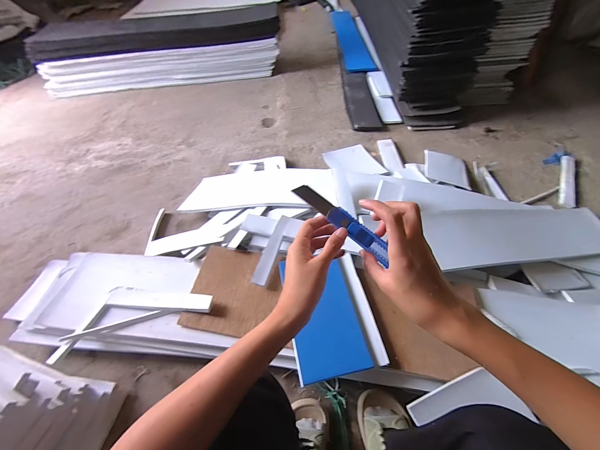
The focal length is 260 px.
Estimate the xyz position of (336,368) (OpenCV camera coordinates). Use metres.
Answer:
(0.077, 0.305, 0.562)

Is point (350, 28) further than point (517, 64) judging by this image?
Yes

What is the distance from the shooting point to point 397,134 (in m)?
1.165

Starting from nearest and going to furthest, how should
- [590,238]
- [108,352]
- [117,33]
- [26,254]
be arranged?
[108,352] → [590,238] → [26,254] → [117,33]

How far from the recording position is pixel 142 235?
91.6 centimetres

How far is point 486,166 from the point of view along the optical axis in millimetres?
1003

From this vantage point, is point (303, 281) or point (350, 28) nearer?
point (303, 281)

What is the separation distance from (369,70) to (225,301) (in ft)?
4.915

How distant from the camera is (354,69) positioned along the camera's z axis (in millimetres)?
1530

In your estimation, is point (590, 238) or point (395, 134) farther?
point (395, 134)

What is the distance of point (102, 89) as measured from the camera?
162.2 centimetres

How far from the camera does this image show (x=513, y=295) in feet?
2.290

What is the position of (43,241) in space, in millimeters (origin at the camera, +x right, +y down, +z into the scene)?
(-910, 59, 938)

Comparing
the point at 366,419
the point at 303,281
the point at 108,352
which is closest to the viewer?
the point at 303,281

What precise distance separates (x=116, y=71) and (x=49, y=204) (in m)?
1.024

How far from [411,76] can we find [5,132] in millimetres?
1966

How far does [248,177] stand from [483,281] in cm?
83.5

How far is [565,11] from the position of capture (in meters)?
1.135

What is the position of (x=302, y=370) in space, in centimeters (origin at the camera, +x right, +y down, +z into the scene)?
(0.6, 30.7, 55.7)

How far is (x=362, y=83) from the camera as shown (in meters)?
1.439

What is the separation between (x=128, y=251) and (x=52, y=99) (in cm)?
138.2

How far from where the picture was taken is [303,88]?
59.18 inches

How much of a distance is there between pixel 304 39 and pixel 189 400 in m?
2.307
